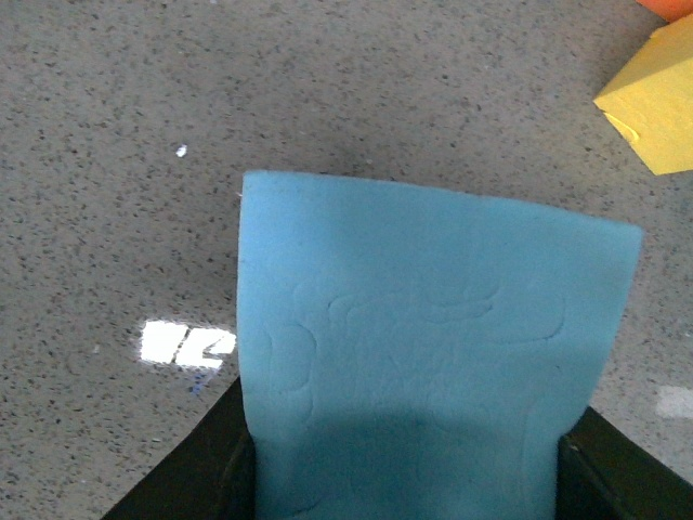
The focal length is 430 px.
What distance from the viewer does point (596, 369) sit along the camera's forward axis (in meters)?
0.07

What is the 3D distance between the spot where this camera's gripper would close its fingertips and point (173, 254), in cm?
14.0

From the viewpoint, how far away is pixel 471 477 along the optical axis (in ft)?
0.22

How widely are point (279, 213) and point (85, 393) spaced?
190 mm

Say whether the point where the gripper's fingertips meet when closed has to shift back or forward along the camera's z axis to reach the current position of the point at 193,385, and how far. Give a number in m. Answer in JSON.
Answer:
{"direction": "forward", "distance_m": 0.106}

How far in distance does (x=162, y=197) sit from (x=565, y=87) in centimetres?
21.9

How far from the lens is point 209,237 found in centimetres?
20.7

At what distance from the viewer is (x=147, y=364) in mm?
204

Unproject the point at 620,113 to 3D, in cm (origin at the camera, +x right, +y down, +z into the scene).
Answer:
(14.9, -8.3, 23.1)

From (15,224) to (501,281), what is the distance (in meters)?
0.21

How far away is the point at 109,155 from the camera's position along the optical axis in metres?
0.20

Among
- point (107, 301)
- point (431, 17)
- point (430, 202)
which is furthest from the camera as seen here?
point (431, 17)

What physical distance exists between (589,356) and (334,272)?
0.04 meters

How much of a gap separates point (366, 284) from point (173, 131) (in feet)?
0.58

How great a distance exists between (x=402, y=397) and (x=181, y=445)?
35 millimetres

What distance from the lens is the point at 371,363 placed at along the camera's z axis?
6.4 cm

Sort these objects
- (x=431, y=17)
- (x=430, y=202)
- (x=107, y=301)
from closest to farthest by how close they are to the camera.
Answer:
(x=430, y=202), (x=107, y=301), (x=431, y=17)

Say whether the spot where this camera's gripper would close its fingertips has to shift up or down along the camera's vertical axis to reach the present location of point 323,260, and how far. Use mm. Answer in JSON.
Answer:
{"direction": "up", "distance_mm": 19}

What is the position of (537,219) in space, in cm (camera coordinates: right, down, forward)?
(2.8, -0.7, 6.4)

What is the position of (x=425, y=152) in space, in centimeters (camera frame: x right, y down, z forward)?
(4.1, -5.9, 22.3)

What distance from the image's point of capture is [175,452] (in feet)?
0.21

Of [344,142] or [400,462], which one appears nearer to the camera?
[400,462]

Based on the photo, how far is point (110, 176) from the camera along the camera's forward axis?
7.81 inches

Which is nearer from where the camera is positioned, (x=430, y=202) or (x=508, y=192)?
(x=430, y=202)

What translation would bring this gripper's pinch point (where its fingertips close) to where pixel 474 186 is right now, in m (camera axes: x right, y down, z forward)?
(0.058, -0.060, 0.125)

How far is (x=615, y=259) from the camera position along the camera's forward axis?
2.56 inches

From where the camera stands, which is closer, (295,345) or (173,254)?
(295,345)
